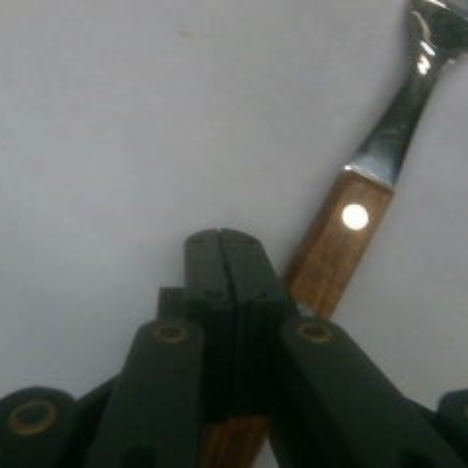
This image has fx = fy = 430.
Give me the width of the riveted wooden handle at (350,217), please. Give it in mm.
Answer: The riveted wooden handle at (350,217): about 15 mm.
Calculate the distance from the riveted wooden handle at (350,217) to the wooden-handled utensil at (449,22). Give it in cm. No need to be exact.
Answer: Around 6 cm, point to point.
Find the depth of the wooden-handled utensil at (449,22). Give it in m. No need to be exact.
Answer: I'd estimate 0.12 m.
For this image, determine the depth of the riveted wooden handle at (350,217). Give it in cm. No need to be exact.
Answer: Close to 11 cm.
